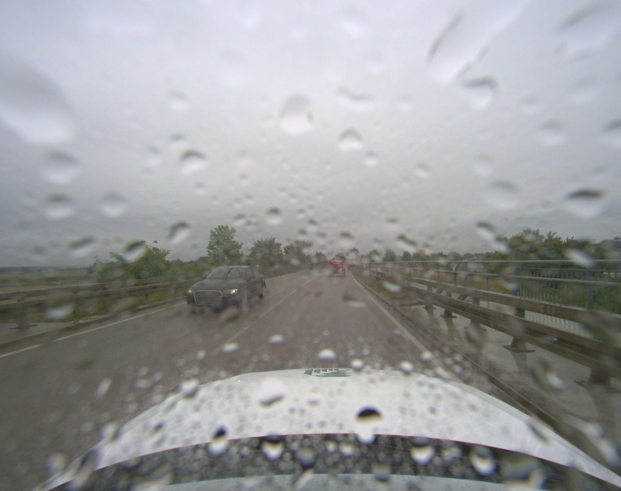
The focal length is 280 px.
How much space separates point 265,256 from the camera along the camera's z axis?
139ft

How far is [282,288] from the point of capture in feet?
55.2

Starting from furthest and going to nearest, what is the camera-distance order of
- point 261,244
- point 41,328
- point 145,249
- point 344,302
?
point 261,244 → point 145,249 → point 344,302 → point 41,328

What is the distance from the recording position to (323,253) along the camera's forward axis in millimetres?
76071

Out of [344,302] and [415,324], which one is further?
[344,302]

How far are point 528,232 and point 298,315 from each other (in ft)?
167

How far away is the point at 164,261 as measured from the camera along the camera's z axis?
57.4 feet

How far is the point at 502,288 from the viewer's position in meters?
11.3

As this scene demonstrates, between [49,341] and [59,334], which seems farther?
[59,334]

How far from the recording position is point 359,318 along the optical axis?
25.2 feet

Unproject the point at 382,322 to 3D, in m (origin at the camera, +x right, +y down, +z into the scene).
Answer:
(1.85, 1.95, 7.10)

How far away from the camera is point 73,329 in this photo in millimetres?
6782

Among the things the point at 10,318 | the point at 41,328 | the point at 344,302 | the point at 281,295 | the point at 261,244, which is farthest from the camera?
the point at 261,244

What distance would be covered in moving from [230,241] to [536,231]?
46.7 m

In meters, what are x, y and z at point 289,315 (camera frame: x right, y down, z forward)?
(-0.62, 2.04, 8.34)

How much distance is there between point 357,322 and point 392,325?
0.89 meters

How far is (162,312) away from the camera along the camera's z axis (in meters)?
9.30

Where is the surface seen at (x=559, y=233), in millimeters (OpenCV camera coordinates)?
(38576, -1823, 42292)

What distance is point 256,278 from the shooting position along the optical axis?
10962mm

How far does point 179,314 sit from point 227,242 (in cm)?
2185

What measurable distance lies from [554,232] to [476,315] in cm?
5136

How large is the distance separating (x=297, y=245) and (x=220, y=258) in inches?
1181

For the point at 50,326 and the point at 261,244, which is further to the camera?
the point at 261,244
